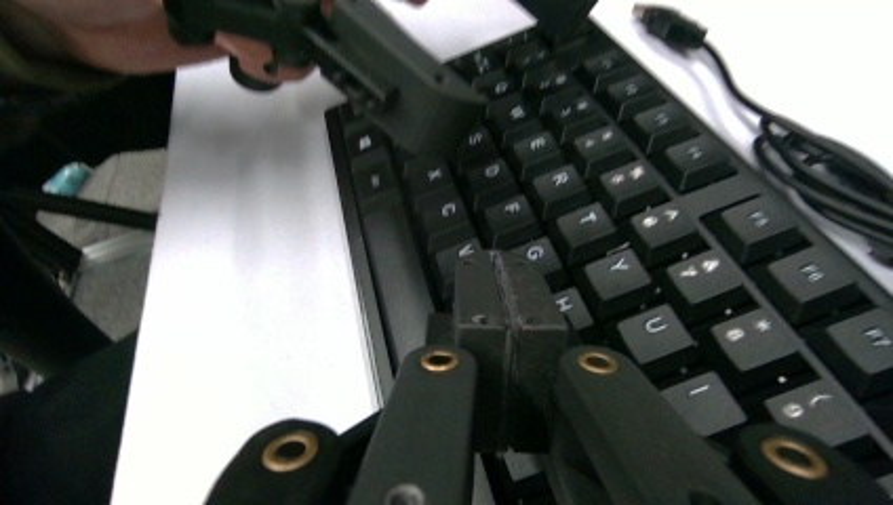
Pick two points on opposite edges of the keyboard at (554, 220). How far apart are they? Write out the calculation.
True span ~ 16.8 cm
Opposite edges: (338, 177), (877, 284)
Span in the image = sqrt((877 - 338)**2 + (284 - 177)**2) = 550 px
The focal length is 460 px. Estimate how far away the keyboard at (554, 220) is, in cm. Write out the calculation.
Depth = focal length * true span / span in the image = 460 * 16.8 / 550 = 14.1 cm
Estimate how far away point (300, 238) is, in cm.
18.8
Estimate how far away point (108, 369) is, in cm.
26.7
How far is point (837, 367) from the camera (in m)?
0.102
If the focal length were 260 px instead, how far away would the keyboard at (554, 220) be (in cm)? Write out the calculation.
Depth = focal length * true span / span in the image = 260 * 16.8 / 550 = 7.9 cm
